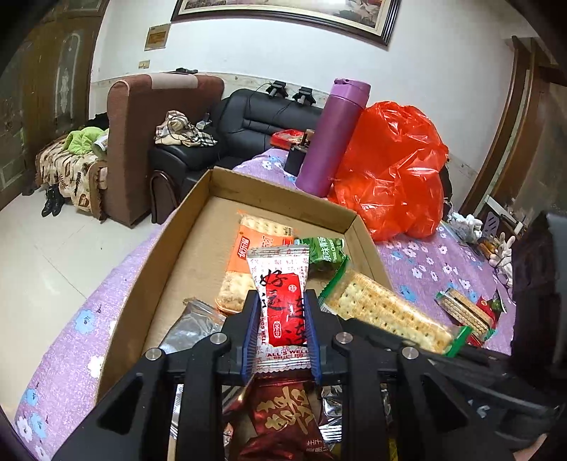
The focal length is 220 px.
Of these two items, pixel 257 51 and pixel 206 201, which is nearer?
pixel 206 201

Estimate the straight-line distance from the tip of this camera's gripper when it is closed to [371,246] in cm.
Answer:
15.4

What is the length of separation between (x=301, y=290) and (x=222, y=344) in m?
0.054

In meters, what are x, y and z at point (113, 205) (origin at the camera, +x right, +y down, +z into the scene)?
(-1.079, -0.210, 1.072)

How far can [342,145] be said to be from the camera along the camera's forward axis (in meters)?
0.332

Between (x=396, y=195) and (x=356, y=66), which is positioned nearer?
(x=396, y=195)

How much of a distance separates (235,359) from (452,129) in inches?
81.39

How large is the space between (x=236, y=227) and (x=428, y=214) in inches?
13.32

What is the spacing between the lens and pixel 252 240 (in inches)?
7.72

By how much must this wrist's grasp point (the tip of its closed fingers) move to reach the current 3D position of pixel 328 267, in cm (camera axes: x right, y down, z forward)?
(4.4, -0.6, 7.7)

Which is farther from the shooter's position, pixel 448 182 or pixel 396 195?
pixel 448 182

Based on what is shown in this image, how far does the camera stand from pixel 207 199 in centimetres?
25.9

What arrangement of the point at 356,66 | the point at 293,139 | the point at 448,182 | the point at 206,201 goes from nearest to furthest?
the point at 206,201, the point at 293,139, the point at 356,66, the point at 448,182

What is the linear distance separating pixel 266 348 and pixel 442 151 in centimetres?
37.9

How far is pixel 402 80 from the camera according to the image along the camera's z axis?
1142 millimetres

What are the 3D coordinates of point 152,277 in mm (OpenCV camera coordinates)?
(-95, 28, 137)

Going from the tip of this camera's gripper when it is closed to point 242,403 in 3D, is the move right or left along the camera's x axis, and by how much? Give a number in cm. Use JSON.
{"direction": "left", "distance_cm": 2.2}

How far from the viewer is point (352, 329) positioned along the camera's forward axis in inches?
4.83

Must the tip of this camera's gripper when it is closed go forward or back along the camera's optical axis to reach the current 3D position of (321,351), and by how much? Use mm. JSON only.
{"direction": "back", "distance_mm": 58}

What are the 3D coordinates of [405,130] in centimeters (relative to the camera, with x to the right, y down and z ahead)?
(20.0, -17.6, 28.1)

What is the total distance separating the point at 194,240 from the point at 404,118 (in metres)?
0.360

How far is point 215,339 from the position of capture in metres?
0.077

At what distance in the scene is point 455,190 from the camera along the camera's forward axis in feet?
4.844

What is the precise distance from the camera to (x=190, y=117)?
120.7 cm

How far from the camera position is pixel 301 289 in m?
0.115

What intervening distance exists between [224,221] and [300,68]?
1647 mm

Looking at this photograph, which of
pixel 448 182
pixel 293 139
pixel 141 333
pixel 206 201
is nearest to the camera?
pixel 141 333
